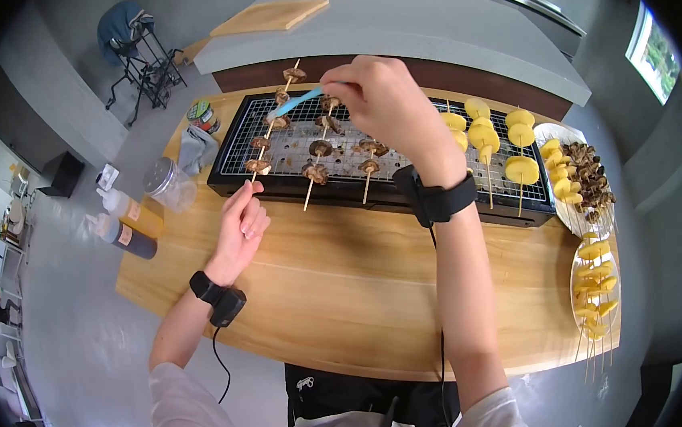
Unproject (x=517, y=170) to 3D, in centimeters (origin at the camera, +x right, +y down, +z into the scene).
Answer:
(27.4, -6.9, 30.8)

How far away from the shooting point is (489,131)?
0.32m

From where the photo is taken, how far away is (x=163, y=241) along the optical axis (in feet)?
1.38

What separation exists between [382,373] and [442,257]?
195mm

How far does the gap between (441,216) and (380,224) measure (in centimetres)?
18.1

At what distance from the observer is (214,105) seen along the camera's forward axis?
0.57 meters

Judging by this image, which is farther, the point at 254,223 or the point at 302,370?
the point at 302,370

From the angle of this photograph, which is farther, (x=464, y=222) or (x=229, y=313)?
(x=229, y=313)

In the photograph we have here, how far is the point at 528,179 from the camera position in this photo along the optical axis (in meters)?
0.30

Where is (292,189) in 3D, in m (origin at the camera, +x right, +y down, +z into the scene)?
(-0.077, -0.038, 0.392)

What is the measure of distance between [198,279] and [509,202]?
48.5cm

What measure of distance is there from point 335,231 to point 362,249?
0.171 feet

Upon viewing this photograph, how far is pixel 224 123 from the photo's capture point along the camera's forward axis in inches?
22.14

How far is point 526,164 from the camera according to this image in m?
0.29

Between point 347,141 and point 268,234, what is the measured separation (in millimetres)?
222

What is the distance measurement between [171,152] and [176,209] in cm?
17.1

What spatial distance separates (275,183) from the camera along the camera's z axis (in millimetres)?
392

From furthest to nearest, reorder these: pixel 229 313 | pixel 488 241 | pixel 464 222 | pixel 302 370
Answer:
pixel 302 370 → pixel 488 241 → pixel 229 313 → pixel 464 222

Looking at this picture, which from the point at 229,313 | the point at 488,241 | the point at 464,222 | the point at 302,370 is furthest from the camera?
the point at 302,370

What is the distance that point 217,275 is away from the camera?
1.088ft

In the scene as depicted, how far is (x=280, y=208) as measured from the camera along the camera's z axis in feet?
1.40

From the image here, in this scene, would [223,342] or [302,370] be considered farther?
[302,370]

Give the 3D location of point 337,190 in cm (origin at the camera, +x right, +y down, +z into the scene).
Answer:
(-0.5, -3.4, 35.8)
